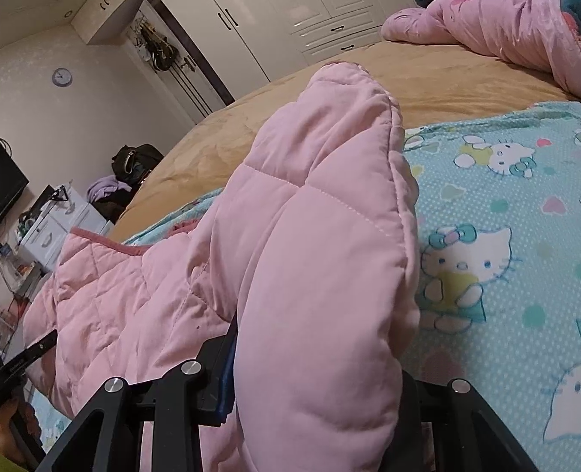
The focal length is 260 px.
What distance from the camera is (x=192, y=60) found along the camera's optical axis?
2127 millimetres

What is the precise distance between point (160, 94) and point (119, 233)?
2.846 meters

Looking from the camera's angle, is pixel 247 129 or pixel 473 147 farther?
pixel 247 129

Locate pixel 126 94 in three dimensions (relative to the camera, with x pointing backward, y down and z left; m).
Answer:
(-2.211, -1.623, 1.819)

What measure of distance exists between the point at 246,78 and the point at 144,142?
1.259 meters

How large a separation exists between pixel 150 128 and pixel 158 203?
2409mm

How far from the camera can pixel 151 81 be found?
100.79 inches

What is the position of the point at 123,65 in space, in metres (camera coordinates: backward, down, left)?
(-2.179, -2.097, 1.980)

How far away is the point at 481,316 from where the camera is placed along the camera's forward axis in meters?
0.158

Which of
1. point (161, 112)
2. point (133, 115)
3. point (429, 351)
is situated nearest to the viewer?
point (429, 351)

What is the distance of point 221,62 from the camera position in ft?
6.644

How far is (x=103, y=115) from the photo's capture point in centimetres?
191.1

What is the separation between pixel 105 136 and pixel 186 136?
4.300 ft

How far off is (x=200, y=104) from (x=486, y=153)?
313.9cm

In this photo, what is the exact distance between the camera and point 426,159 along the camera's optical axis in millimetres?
307

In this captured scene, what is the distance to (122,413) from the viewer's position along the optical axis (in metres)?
0.048

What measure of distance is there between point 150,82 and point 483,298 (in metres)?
3.675

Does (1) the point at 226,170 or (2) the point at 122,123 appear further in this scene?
(2) the point at 122,123

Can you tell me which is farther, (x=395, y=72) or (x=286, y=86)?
(x=286, y=86)

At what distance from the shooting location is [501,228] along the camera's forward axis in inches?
7.60

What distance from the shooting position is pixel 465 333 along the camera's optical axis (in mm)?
157

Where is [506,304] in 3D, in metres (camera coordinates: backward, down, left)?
(-0.151, 0.050, -0.171)

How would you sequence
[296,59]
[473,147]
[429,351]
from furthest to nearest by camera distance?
[296,59] > [473,147] > [429,351]
